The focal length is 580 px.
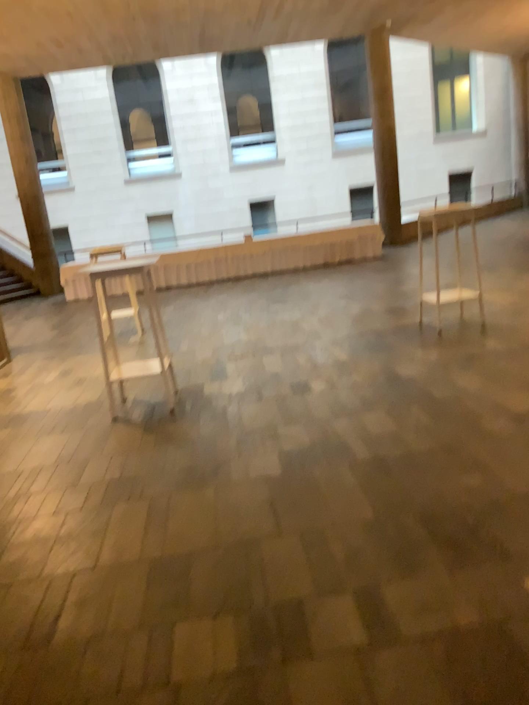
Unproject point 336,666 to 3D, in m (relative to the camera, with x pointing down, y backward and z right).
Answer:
(1.07, -1.94, 0.24)

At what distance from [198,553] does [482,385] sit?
256 cm

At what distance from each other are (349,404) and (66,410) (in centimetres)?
241

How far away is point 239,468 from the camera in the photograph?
348 centimetres

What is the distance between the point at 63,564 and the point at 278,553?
1006 millimetres

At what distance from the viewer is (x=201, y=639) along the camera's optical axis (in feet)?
7.02

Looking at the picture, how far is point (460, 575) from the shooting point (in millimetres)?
2287

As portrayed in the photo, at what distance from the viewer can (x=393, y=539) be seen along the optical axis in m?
2.58

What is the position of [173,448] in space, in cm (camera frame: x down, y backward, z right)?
(70, -390, -60)

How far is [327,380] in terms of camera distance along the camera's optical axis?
15.9ft

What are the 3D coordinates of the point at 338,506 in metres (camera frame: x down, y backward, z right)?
(0.81, -2.90, 0.38)

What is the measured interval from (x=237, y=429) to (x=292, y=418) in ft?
1.30

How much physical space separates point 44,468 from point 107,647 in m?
1.92

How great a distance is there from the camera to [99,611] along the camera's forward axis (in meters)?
2.36

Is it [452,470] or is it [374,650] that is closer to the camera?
[374,650]

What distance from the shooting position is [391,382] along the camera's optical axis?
4574 mm

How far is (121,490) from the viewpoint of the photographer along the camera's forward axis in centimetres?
339

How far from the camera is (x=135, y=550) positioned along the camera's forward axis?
2.75 m

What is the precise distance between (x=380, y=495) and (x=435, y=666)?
3.59 feet
